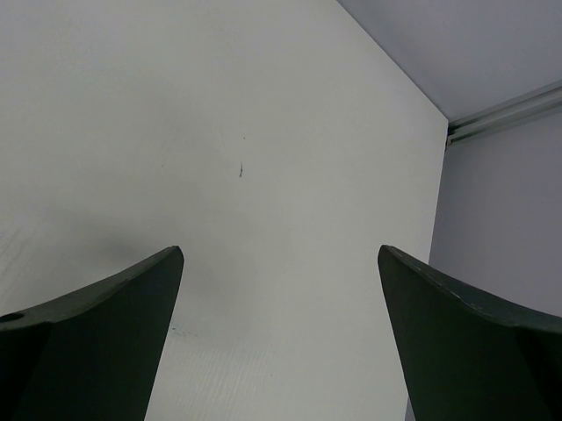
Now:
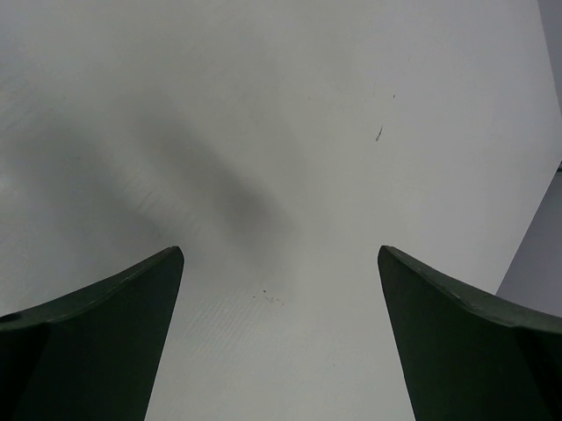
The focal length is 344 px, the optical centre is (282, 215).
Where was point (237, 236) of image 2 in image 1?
hidden
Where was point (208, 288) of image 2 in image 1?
hidden
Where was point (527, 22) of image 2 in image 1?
[355, 43]
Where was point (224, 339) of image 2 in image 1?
hidden
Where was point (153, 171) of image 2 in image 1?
[35, 264]
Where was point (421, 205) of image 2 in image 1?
[308, 215]
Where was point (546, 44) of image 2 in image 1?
[383, 52]
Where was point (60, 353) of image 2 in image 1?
on the gripper
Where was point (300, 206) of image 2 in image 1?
[183, 251]
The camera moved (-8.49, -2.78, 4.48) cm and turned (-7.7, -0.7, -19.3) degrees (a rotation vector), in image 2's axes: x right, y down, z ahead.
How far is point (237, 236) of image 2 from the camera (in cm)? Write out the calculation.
Match in image 1: hidden, so can't triangulate
Depth: about 20.0 cm
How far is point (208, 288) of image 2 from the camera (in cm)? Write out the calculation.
Match in image 1: hidden, so can't triangulate
Depth: about 19.4 cm
